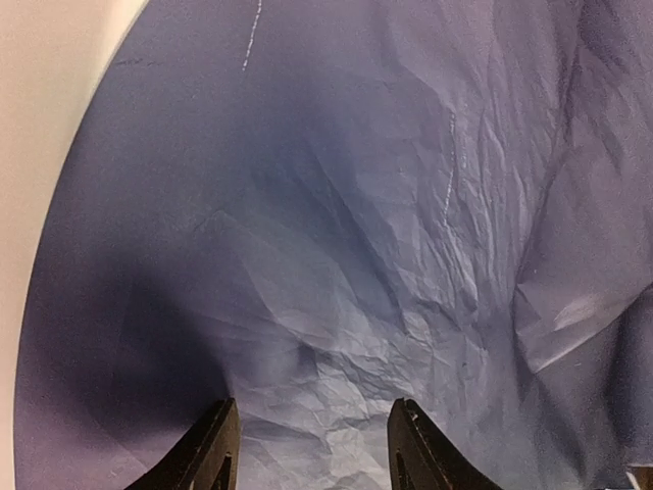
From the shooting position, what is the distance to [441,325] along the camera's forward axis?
0.125m

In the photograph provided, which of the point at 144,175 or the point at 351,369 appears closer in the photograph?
the point at 144,175

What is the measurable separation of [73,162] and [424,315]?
0.392 ft

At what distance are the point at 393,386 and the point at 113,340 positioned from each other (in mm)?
95

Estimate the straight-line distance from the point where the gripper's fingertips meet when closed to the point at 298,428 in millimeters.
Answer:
21

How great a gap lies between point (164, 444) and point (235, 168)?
81mm

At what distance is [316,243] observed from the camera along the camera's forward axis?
0.103 metres

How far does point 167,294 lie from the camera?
8.0 centimetres

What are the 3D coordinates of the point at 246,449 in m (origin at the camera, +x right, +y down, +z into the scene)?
(-0.023, 0.069, 0.098)

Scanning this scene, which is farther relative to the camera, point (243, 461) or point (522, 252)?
point (522, 252)

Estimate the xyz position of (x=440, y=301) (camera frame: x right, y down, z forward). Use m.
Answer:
(0.046, 0.024, 0.124)

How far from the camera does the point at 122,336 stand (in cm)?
7.4

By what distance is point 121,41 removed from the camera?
2.53 inches

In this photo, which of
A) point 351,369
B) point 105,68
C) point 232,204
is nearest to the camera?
point 105,68

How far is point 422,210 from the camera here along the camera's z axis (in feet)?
0.384

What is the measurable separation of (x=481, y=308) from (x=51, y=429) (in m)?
0.156

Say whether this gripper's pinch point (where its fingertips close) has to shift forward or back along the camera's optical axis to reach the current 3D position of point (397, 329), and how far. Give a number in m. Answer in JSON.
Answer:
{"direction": "forward", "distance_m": 0.024}

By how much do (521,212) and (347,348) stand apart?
4.00 inches

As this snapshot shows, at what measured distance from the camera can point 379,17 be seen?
0.110 meters

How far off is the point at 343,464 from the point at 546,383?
0.424ft

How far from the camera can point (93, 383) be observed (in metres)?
0.069

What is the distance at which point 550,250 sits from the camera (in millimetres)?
151

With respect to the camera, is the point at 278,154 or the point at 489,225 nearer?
the point at 278,154

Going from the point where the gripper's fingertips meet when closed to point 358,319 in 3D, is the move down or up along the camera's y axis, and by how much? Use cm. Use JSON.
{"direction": "up", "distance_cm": 2.5}

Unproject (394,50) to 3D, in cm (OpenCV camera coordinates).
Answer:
(2.8, -6.9, 11.2)

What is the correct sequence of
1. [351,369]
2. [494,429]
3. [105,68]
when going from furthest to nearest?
[494,429] > [351,369] > [105,68]

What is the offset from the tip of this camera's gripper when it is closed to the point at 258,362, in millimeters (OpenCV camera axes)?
(-18, -15, 5)
